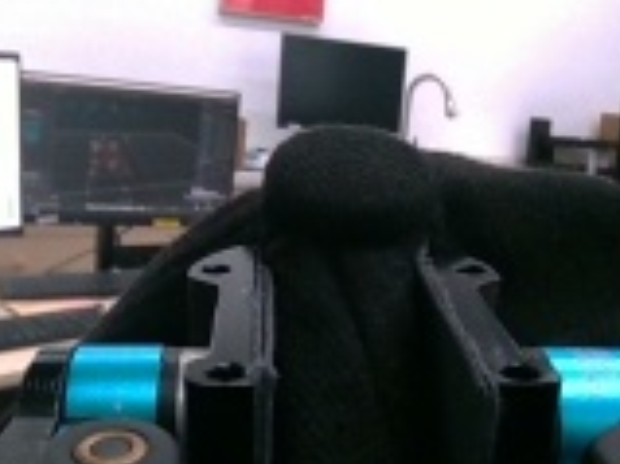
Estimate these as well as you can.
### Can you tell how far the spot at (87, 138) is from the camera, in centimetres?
184.2 cm

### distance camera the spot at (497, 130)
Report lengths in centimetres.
420.9 cm

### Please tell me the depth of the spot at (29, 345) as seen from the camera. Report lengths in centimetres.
149.0 cm

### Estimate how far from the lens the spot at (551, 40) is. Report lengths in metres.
4.276 m

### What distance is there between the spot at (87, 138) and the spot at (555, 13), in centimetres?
305.3 cm

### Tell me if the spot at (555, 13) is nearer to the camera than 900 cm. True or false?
True

